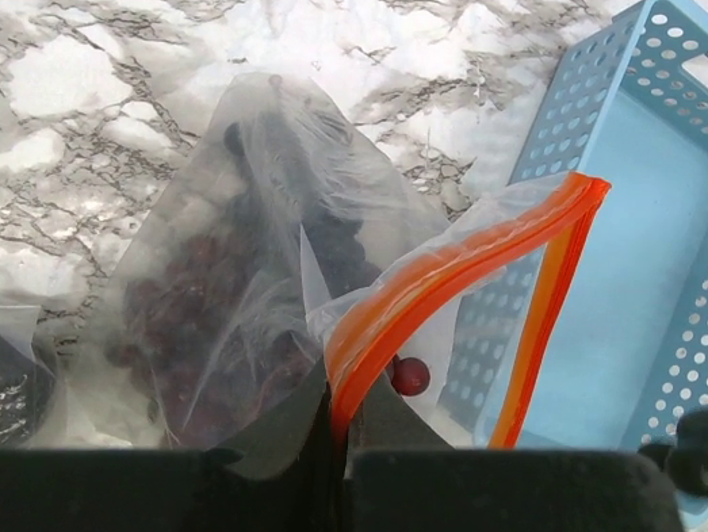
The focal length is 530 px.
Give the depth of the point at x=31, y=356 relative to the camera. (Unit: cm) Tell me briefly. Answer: Close to 22.9 centimeters.
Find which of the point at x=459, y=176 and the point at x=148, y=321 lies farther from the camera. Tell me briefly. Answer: The point at x=459, y=176.
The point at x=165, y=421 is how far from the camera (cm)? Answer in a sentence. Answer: The depth is 31.0 centimeters.
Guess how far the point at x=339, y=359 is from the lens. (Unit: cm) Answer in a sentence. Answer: It's 11.1 centimeters away.
